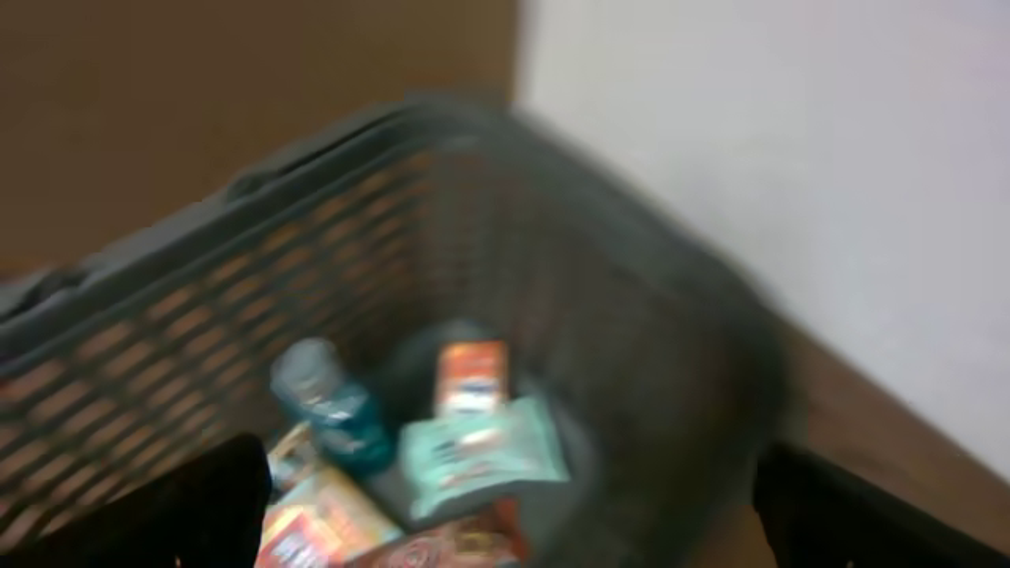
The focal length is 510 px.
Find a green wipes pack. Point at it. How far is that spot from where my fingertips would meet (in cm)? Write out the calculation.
Where the fingertips would meet: at (503, 466), depth: about 9.5 cm
Green wipes pack: at (475, 452), depth: about 42.9 cm
Ahead = object depth - fingertip depth = 42.9 - 9.5 = 33.4 cm
Right of the fingertips: about -2.7 cm
Down from the fingertips: about 10.6 cm
Total distance = sqrt(ahead^2 + right^2 + down^2) = sqrt(33.4^2 + (-2.7)^2 + 10.6^2) = 35.1 cm
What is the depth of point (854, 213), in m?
0.472
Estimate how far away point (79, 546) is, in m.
0.061
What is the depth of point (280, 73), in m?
0.473
